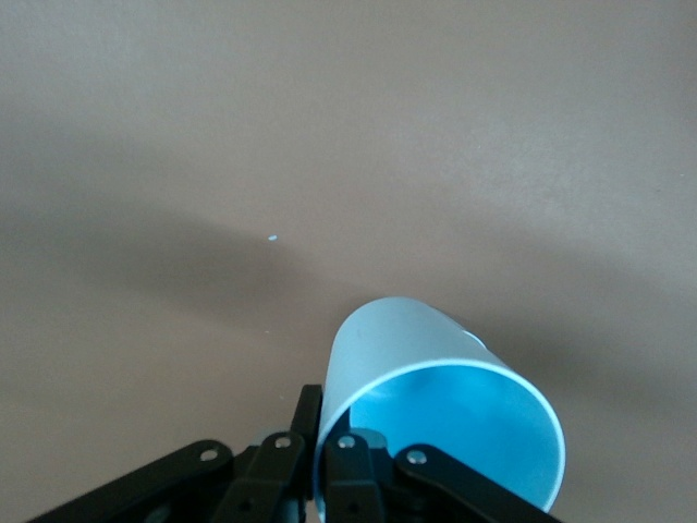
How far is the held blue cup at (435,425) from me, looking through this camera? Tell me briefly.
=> About 18.5 cm.
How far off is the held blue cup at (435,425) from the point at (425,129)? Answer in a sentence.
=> The distance is about 25.4 cm.
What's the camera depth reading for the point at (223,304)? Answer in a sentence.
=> It's roughly 38.3 cm from the lens.
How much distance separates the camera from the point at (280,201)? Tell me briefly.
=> Roughly 36.3 cm from the viewpoint.
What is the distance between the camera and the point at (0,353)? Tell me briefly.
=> 38.0 cm from the camera.
